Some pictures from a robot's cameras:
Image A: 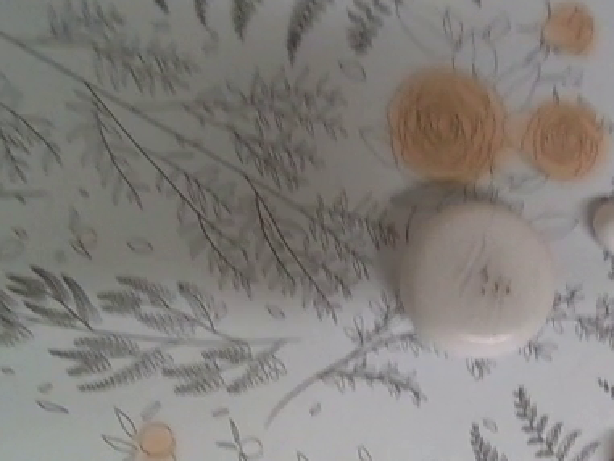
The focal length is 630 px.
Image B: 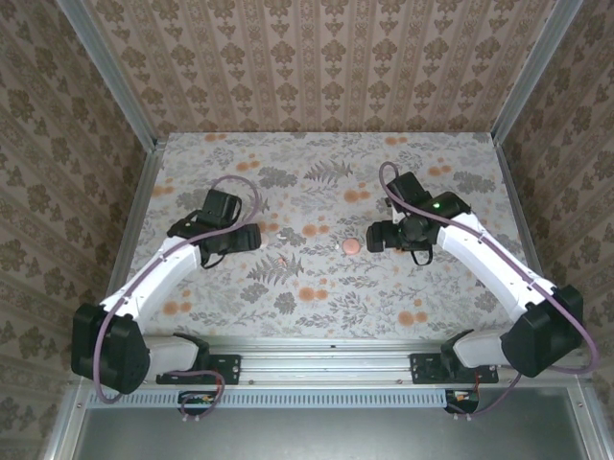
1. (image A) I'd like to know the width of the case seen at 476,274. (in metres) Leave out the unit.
0.049
